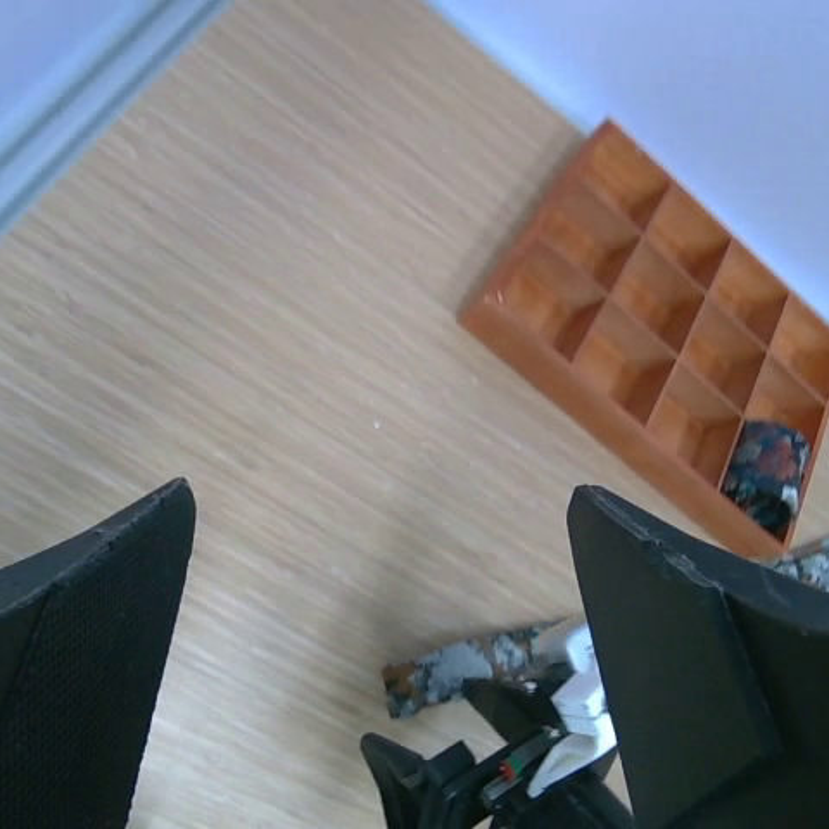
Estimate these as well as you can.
How long is the dark patterned roll at pixel 771,456, as best you can tell in inches?
=> Somewhere around 3.3 in.
